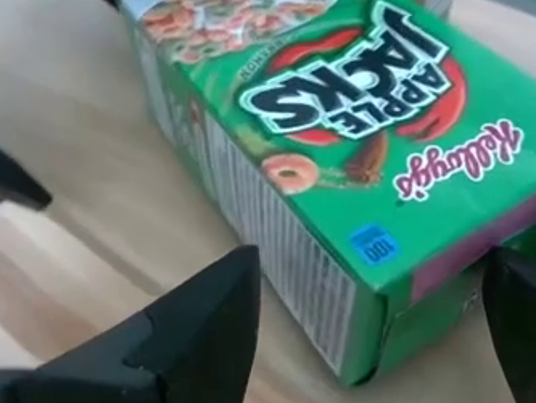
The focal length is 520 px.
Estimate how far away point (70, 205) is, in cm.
15.5
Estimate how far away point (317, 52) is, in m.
0.133
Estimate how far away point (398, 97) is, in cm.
12.0
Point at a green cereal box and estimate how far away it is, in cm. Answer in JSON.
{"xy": [385, 155], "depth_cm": 10.8}
